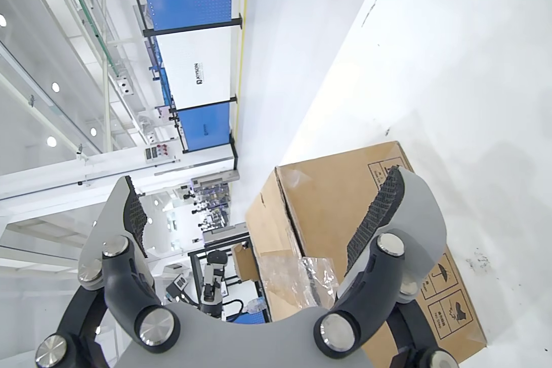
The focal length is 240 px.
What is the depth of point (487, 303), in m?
0.211
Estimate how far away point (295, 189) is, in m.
0.256
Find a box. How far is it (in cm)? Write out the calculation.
Location: (244, 259)
Edges: (240, 243), (248, 279)
Span in the image = √((248 - 240)² + (279 - 243)²) = 37 px
Actual span ≈ 21.8 cm
Distance = focal length × actual span / span in the image = 240 × 21.8 / 37 = 141.4 cm
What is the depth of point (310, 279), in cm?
23.2
